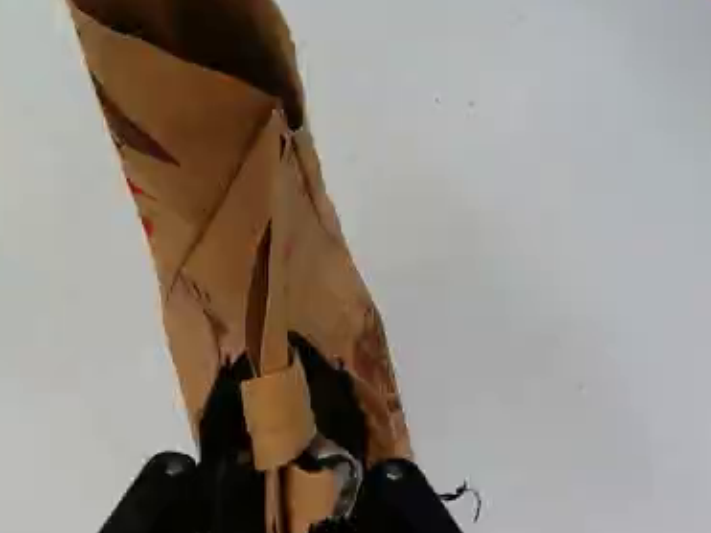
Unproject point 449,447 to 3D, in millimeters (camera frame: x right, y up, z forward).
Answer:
(156, -310, 809)

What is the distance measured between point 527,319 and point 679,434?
320 millimetres

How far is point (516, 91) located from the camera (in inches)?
42.12

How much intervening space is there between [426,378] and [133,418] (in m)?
0.519

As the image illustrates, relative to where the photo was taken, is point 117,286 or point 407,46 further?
point 407,46

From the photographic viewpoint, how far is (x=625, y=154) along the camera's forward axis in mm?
1061

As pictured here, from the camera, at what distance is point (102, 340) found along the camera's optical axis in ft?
2.487

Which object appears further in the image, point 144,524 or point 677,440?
point 677,440

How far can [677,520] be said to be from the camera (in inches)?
33.03

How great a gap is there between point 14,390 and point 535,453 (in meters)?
0.912

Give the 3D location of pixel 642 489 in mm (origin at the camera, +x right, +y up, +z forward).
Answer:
(482, -380, 845)

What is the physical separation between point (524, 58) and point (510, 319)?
23.89 inches

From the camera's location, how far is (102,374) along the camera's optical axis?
0.740 metres

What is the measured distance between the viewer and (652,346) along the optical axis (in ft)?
3.058

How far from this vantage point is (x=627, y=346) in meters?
0.923

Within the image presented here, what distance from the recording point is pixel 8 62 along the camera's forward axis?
896mm

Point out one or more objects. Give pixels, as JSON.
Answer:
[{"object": "bag", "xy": [227, 179]}]

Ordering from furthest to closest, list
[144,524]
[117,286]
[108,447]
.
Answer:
[117,286] → [108,447] → [144,524]
